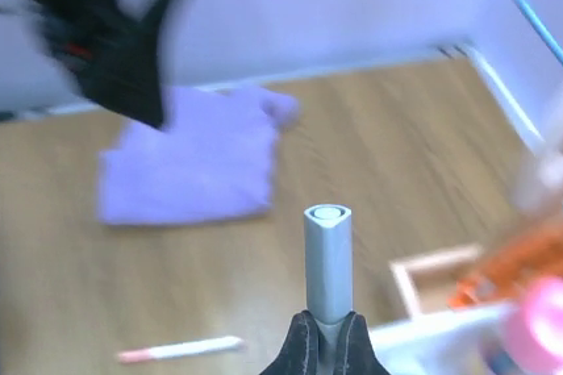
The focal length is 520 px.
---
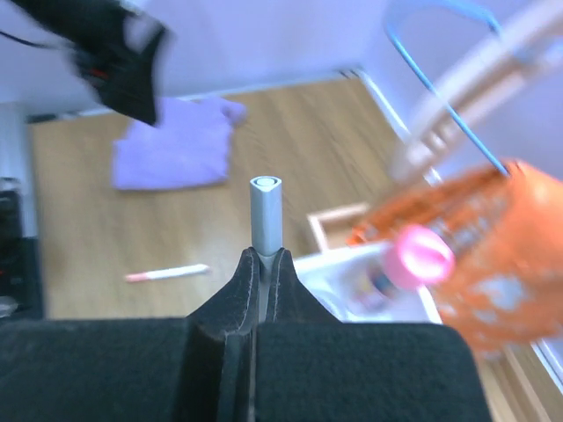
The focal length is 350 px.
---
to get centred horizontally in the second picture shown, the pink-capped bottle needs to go left.
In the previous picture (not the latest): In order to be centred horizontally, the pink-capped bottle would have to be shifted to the left.
